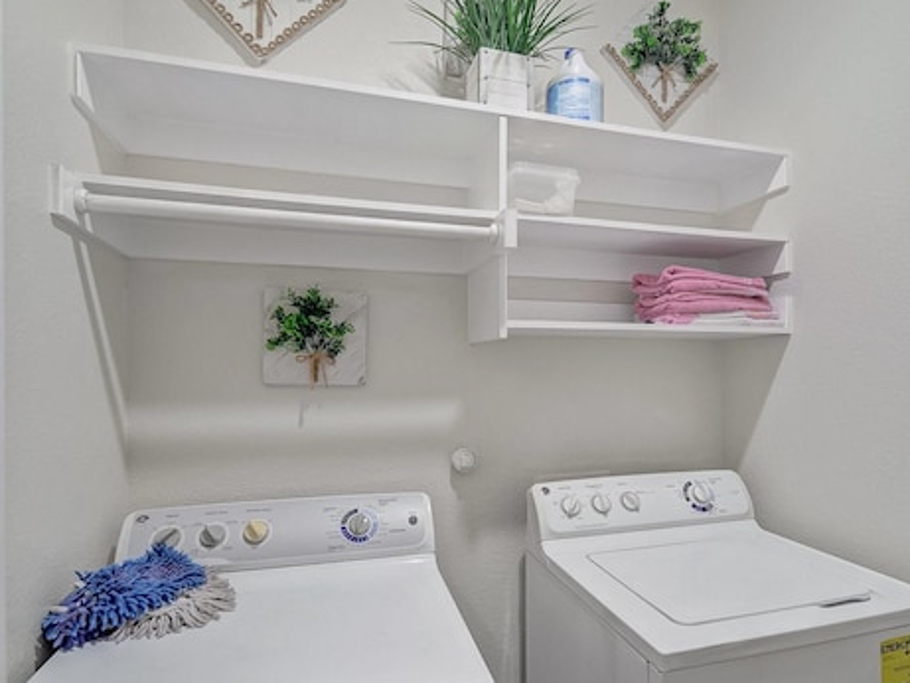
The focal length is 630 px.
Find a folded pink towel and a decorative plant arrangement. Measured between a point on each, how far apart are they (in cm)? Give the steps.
Folded pink towel: pixel (705, 306), depth: about 150.3 cm
Decorative plant arrangement: pixel (502, 16), depth: about 140.7 cm
Gap in the image plane: about 80.8 cm
Depth gap = 150.3 - 140.7 = 9.6 cm
Distance = sqrt(gap in the image plane^2 + depth gap^2) = sqrt(80.8^2 + 9.6^2) = 81.4 cm
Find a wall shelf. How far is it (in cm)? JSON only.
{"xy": [407, 190], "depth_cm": 152.1}
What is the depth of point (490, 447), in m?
1.595
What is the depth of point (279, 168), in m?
1.423
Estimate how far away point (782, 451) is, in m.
1.580
